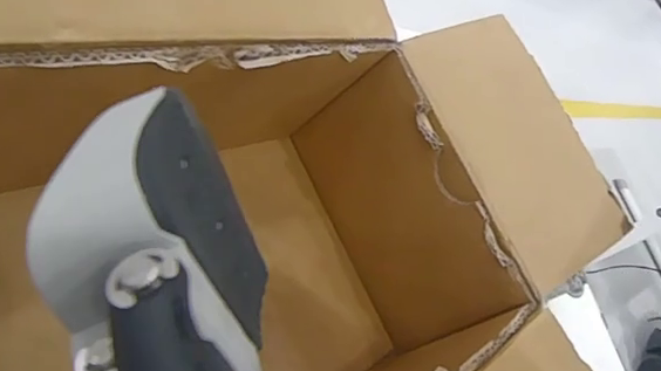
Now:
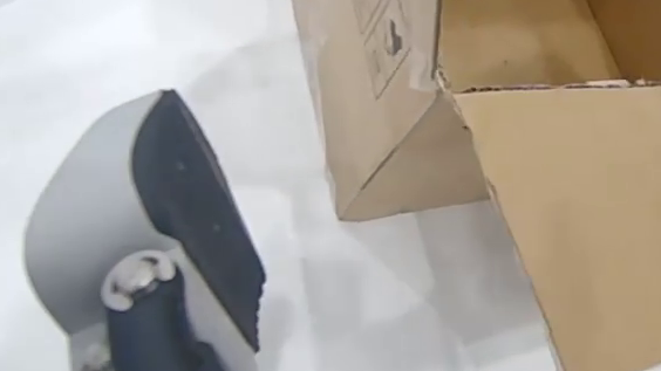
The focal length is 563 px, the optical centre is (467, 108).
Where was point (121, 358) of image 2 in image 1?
on the gripper
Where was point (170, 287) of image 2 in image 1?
on the gripper
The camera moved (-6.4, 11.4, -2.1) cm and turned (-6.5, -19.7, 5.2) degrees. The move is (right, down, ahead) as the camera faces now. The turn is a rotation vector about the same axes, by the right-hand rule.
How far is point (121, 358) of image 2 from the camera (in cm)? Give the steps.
Match in image 1: it moves with the camera, so can't triangulate
Depth by eye ~ 7.2 cm
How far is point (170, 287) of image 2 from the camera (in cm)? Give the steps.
Match in image 1: it moves with the camera, so can't triangulate
Depth by eye ~ 7.9 cm
